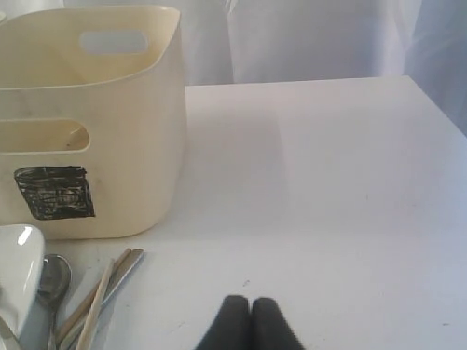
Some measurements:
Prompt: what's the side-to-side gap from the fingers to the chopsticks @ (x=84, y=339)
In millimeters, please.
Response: 104 mm left

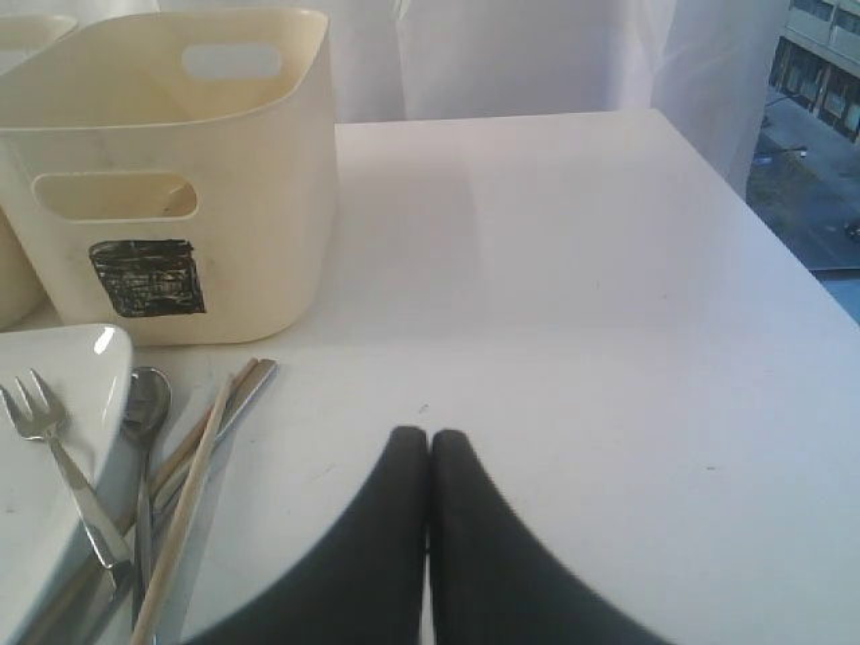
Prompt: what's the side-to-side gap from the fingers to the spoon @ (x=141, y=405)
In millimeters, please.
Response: 147 mm left

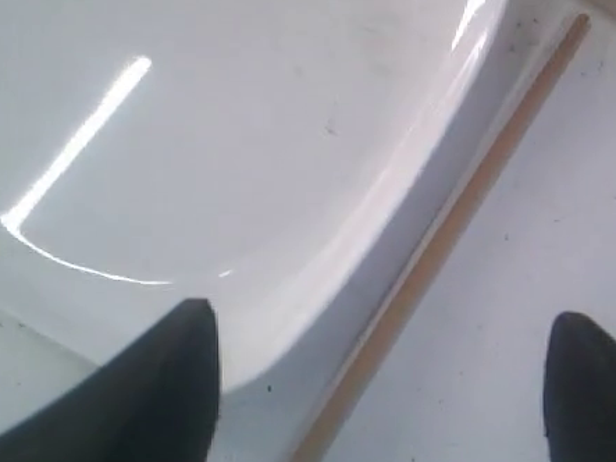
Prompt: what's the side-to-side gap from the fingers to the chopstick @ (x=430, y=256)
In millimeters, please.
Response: 16 mm right

